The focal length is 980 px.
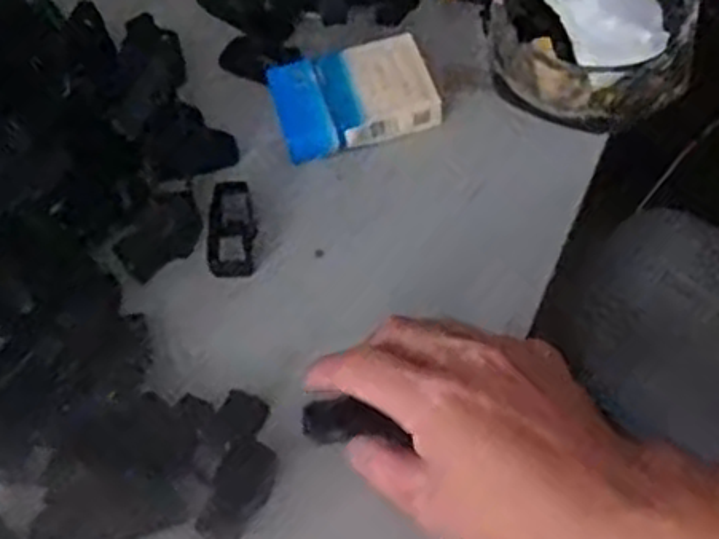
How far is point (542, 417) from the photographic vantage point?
380 mm

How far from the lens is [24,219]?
48.7cm

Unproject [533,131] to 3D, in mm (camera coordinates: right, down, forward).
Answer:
(97, -77, 544)

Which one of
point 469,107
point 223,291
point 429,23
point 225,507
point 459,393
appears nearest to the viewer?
point 459,393

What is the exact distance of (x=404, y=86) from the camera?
1.820ft

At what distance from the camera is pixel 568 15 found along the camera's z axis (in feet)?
1.80

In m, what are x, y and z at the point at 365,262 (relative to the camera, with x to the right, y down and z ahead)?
(0.003, -0.004, 0.522)

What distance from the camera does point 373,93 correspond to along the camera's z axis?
0.56 metres

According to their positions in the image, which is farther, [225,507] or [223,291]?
[223,291]

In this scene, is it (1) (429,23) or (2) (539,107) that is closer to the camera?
(2) (539,107)

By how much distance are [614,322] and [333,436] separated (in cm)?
18.6

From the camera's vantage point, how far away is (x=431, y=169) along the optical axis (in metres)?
0.54

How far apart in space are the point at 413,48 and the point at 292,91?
7.4cm

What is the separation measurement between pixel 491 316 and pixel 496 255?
34 millimetres

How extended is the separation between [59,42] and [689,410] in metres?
0.40

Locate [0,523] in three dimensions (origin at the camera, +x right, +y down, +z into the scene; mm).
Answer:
(-158, 112, 434)

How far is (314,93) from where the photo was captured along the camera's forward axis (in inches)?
21.83

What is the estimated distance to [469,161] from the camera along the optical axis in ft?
1.79

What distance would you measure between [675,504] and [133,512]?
0.759 feet

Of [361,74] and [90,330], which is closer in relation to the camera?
[90,330]

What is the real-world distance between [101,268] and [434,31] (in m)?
0.26

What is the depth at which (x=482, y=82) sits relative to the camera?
57.2cm

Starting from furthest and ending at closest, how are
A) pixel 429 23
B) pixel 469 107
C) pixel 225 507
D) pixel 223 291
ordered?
pixel 429 23
pixel 469 107
pixel 223 291
pixel 225 507
